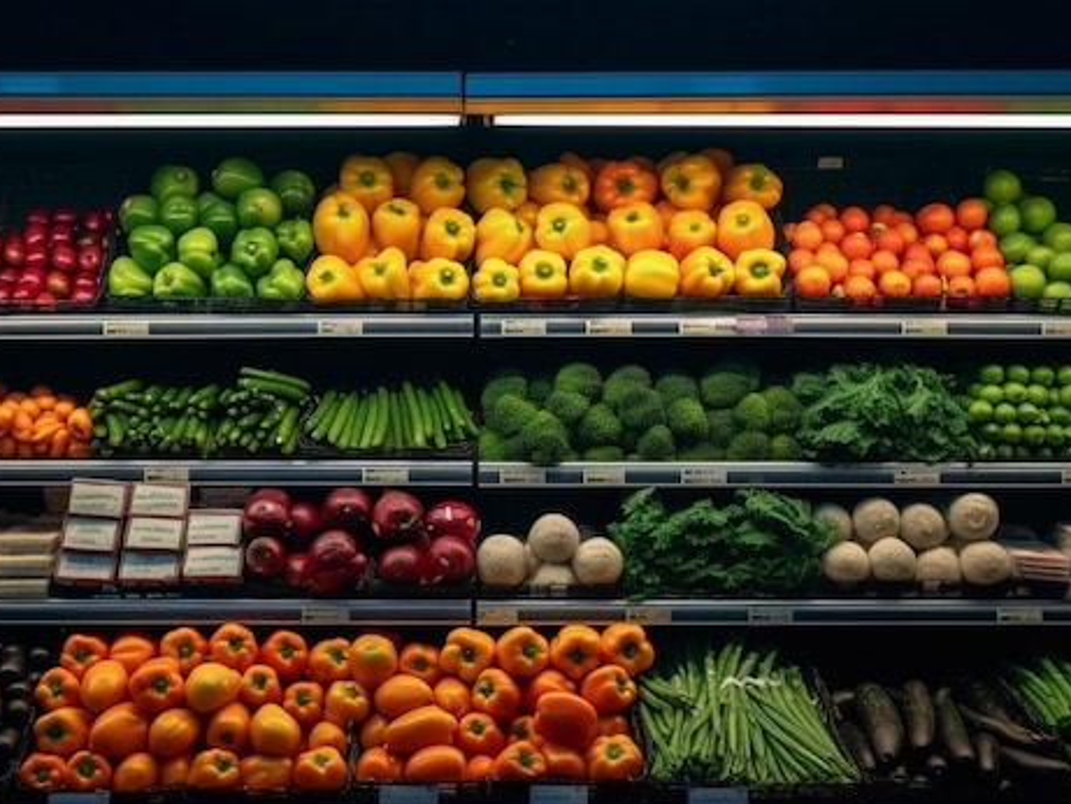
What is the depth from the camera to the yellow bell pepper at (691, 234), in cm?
363.9
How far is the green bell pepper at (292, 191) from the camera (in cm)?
377.7
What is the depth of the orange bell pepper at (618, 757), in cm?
315.8
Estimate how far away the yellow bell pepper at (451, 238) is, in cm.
363.1
